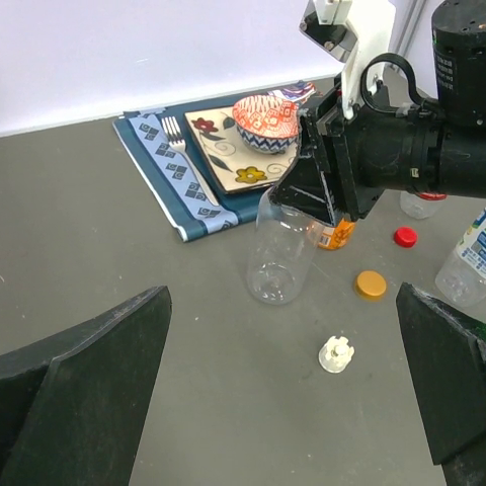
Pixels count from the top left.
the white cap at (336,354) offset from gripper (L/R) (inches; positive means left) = -2.3
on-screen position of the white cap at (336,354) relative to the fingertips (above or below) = below
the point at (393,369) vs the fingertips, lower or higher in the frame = lower
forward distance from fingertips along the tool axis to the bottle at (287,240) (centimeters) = 16.9
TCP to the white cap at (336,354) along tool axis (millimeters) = 100
